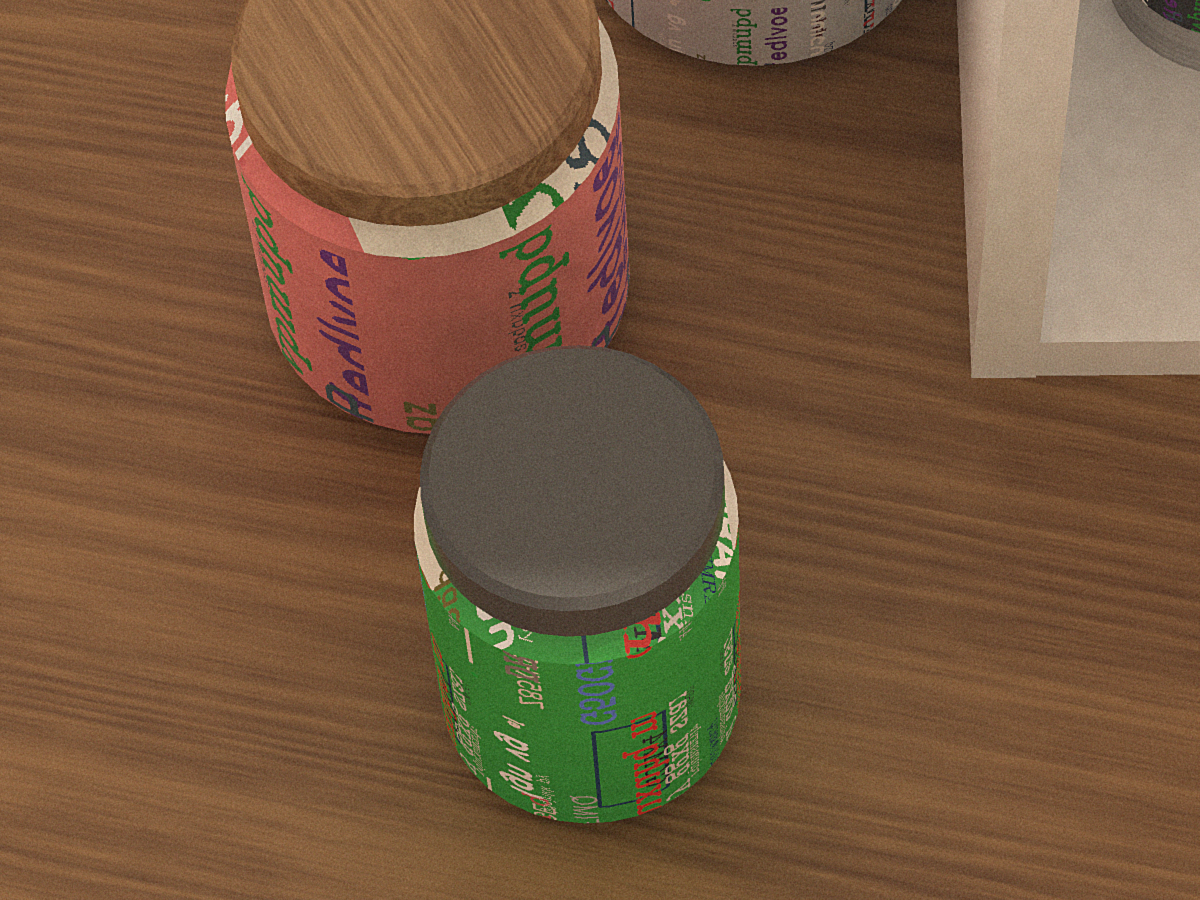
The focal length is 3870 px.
1. What is the depth value of the surface at [987, 277]? I need it in meters.
0.864
2. Please tell me the depth of the jar at [428, 189] as seen from the camera. I need it in meters.
0.813
3. need distance the jar at [428, 189] to the surface at [738, 625]
I need it in meters.
0.114
4. Quick check: how far is the surface at [269, 228] from the surface at [566, 263]? I need it in meters.
0.066
5. I want to know how far the surface at [566, 263] is from the camera. I need it in meters.
0.853
6. How much distance separates the camera from the surface at [635, 652]? I need it in meters.
0.776
7. The surface at [269, 228] — depth? I need it in meters.
0.847
8. Compute the depth of the surface at [287, 251] in camera coordinates. I need it in meters.
0.847
